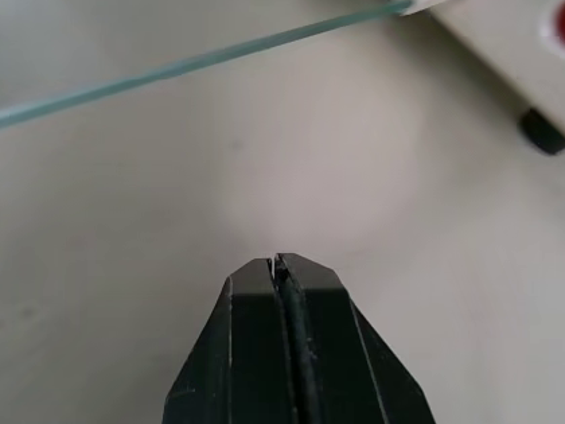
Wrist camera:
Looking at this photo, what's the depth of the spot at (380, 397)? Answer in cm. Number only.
6
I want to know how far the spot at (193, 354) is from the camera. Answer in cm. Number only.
7
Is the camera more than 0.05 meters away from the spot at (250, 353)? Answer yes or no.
Yes.
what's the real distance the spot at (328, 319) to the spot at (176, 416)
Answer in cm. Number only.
2
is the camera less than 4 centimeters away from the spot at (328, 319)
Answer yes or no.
No.
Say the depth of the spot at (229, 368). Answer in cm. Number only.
6
